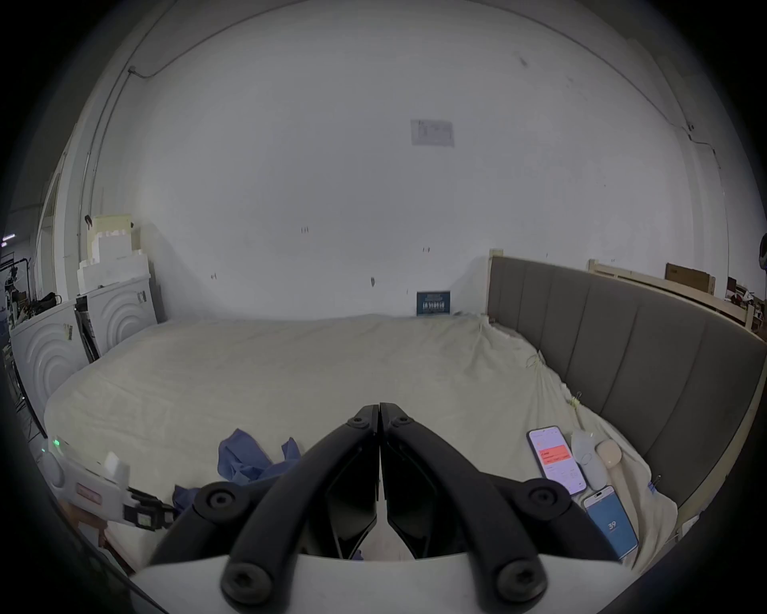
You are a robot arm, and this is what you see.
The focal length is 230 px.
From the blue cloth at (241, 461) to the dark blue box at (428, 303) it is 103.4 centimetres.
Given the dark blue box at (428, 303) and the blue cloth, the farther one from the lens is the dark blue box.
